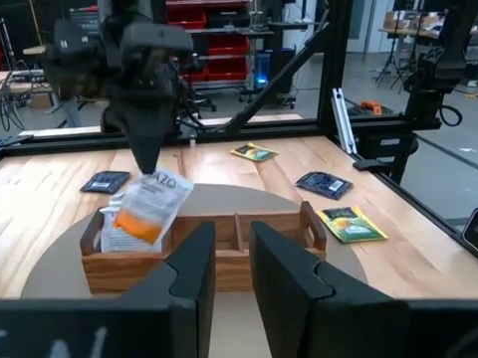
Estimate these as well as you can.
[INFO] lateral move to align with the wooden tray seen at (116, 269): 9.9 centimeters to the left.
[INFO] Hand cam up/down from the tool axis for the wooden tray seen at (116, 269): Down.
